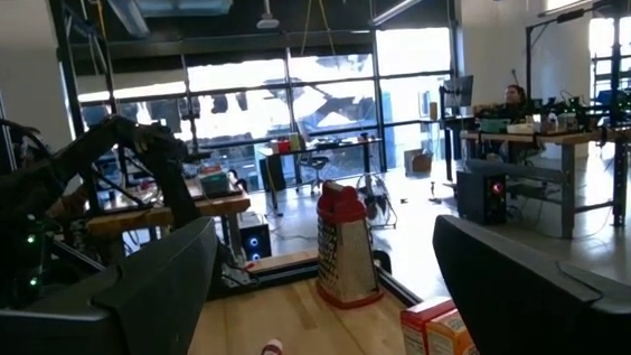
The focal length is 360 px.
1. Are the camera and the point at column 448, row 143 separated by more than 7.3m? True or false?
False.
2. Are the camera and the point at column 625, row 62 separated by more than 6m? True or false?
False.
3. Are the camera and the point at column 316, row 164 separated by more than 3.5m? True or false?
True.
4. Are the camera and the point at column 415, row 170 separated by more than 10m? True or false?
False.
5. Are the camera and the point at column 564, row 74 separated by more than 6m? True or false?
False.
6. Are the camera and the point at column 274, row 91 separated by more than 3m? True or false?
True.
7. From this vantage point, how far off is the point at column 386, row 68? Round it.
I'd estimate 5.1m.
